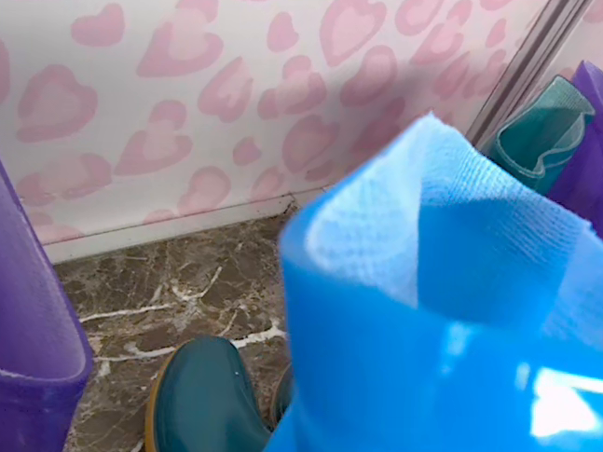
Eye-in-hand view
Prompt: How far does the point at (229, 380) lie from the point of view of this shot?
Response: 48.3 cm.

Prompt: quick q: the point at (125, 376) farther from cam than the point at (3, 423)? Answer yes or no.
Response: Yes.

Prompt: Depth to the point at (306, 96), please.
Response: 65.9 cm.

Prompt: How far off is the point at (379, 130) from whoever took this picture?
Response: 76.6 cm.

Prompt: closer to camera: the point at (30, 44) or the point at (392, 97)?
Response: The point at (30, 44).

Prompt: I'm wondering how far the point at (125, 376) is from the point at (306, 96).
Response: 30.7 cm.

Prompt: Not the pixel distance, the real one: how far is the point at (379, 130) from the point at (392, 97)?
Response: 4.7 cm.

